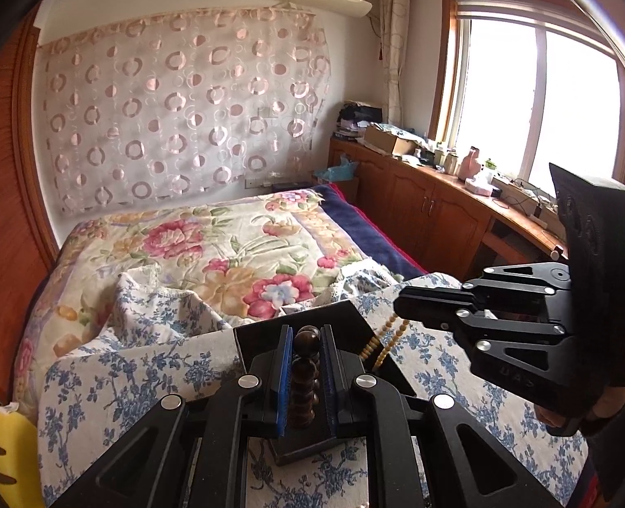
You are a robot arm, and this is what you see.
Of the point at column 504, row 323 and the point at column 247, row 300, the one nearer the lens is the point at column 504, row 323.
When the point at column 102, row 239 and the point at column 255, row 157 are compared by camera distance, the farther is the point at column 255, row 157.
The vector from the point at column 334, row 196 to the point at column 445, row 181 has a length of 0.65 metres.
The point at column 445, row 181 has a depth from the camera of 1.26 metres.
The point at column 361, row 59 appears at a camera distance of 1.74 metres.
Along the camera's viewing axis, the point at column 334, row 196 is 1.38 metres out.
